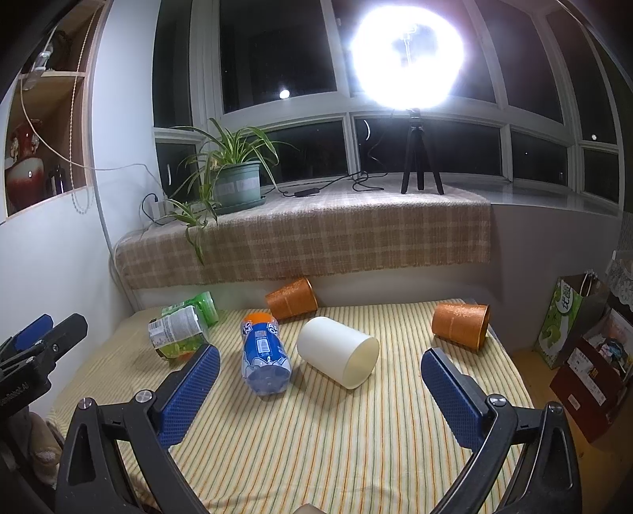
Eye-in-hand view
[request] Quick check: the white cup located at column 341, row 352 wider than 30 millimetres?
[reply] yes
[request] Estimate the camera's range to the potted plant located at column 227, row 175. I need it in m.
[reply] 0.522 metres
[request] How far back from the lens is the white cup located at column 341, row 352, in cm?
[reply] 27.3 centimetres
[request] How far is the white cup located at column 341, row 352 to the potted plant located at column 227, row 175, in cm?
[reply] 47.8 centimetres
